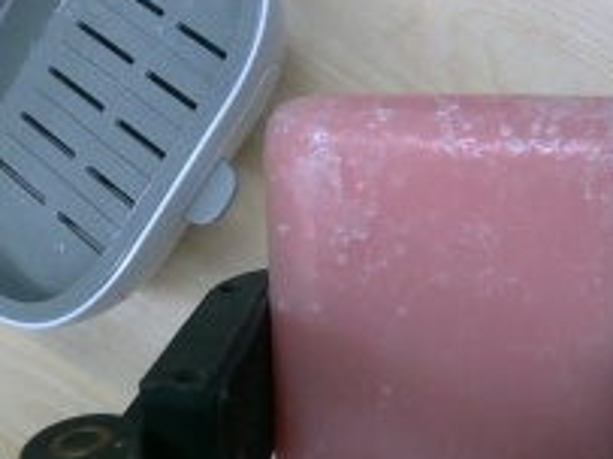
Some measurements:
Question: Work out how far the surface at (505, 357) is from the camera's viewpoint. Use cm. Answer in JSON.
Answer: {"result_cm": 7.7}

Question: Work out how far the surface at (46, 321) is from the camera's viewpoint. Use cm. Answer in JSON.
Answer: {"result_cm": 18.8}

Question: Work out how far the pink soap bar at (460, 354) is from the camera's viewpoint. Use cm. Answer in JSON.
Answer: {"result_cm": 7.8}

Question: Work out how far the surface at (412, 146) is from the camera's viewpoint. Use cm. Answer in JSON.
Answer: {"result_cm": 7.6}

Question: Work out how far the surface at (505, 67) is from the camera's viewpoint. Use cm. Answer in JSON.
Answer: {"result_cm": 21.6}

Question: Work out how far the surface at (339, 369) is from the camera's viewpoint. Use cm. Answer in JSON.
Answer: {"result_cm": 8.0}

